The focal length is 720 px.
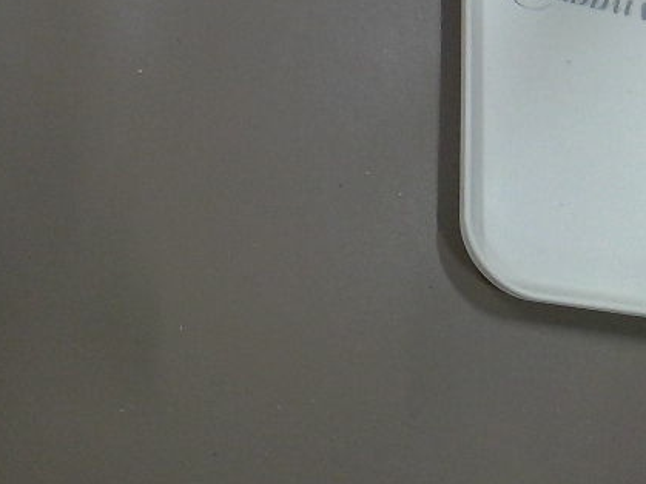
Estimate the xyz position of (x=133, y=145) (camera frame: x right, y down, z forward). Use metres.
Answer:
(-0.080, -0.041, 0.299)

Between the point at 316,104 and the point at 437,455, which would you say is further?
the point at 316,104

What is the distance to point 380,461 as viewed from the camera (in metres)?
0.288

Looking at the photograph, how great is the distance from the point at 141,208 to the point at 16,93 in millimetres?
71

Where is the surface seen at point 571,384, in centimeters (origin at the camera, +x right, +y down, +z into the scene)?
(10.9, 6.3, 32.2)

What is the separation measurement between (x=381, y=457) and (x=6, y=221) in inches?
6.92

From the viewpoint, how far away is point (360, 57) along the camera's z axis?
34.3cm

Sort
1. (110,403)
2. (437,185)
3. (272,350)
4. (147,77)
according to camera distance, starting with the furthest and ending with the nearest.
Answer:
(437,185) > (147,77) > (272,350) > (110,403)

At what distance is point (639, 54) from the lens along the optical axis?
0.390m

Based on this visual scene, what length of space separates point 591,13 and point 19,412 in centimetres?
34.0

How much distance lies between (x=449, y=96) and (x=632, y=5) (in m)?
0.131

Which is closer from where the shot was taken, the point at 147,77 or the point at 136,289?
the point at 136,289

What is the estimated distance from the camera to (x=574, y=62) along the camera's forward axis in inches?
14.84

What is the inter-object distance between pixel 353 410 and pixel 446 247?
8.6cm

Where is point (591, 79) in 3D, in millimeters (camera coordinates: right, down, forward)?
(136, -83, 376)

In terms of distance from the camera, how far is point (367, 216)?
0.319 meters

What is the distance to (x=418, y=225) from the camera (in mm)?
325

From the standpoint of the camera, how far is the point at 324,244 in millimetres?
309

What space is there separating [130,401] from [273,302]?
0.227 ft

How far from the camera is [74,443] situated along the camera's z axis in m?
0.258

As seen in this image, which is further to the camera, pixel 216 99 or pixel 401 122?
pixel 401 122

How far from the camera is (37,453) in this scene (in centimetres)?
25.4

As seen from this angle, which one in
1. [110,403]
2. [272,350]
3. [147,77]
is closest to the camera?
[110,403]
